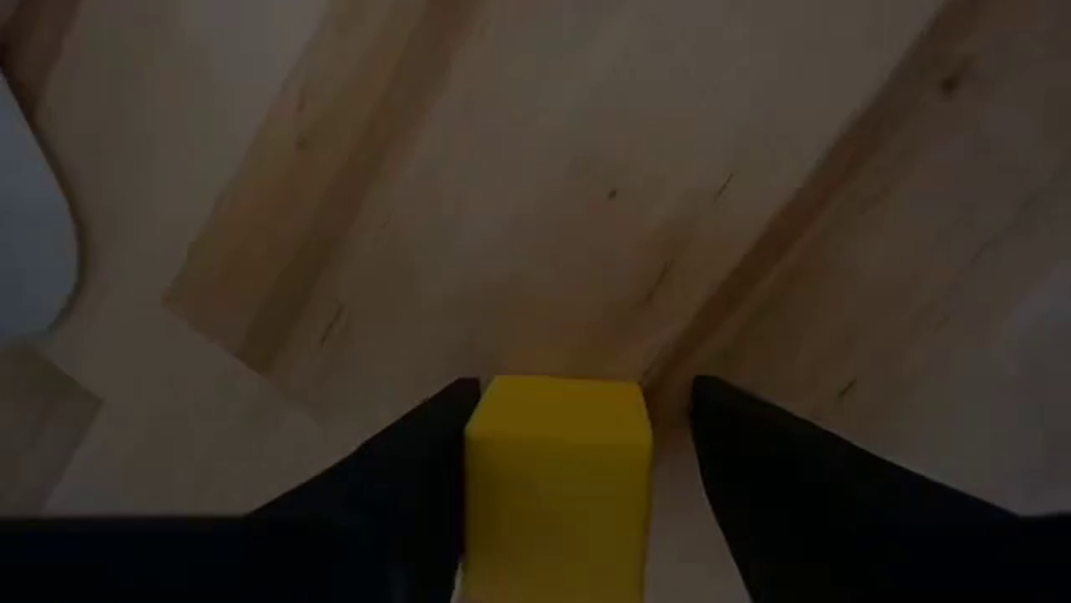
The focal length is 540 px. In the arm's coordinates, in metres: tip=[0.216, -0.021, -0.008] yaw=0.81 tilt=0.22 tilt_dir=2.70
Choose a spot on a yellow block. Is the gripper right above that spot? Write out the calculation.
Yellow block: pixel (558, 486)
Spot straight below the gripper: (589, 401)
Error right in the image ≈ -0.005 m
Error up in the image ≈ -0.002 m
Image right, in the arm's axes = (cos(yaw), sin(yaw)) = (cos(0.81), sin(0.81)) = (0.689, 0.724)
Image up, in the arm's axes = (-sin(yaw), cos(yaw)) = (-0.724, 0.689)
Move = error right * image right + error up * image up = -0.005 * (0.689, 0.724) + (-0.002) * (-0.724, 0.689) = (-0.002, -0.005) m
Goal = tip + move = (0.216, -0.021) + (-0.002, -0.005) = (0.214, -0.026) m
Distance to move = sqrt((-0.002)^2 + (-0.005)^2) = 0.005 m
Lined up (within 0.02 m)? 0.005 < 0.02, so yes
